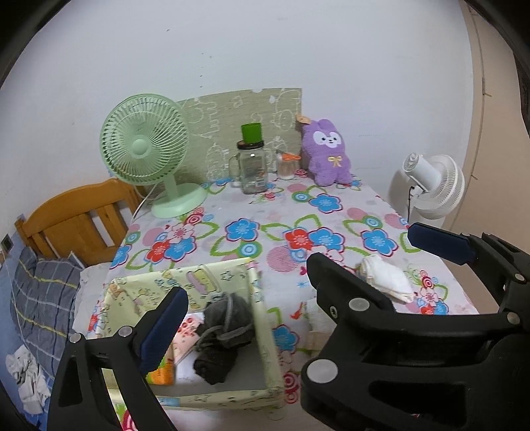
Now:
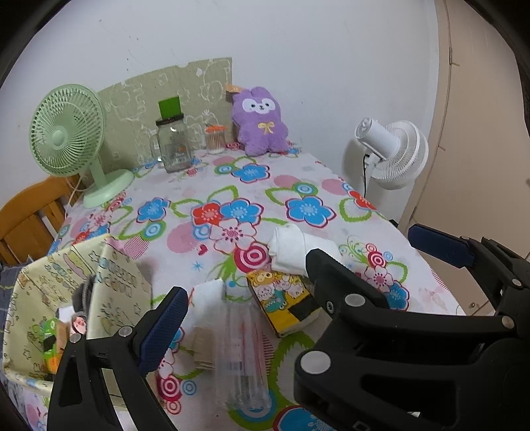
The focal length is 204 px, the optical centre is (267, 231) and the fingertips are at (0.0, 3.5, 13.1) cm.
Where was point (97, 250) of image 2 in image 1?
[234, 271]
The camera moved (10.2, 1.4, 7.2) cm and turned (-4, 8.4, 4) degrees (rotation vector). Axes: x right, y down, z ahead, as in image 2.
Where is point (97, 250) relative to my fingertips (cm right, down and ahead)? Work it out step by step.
Same point in image 1: (234, 271)
Lens distortion: too large to triangulate
Depth ≈ 15.2 cm
Right of the camera ≈ -17.0 cm
Down from the camera ≈ 1.8 cm
From the fingertips = (right, down, depth) − fingertips = (-17.0, 1.8, 15.2) − (0.0, 3.5, 13.1) = (-17.0, -1.7, 2.1) cm
If I closed now, would that point be between the fingertips? no
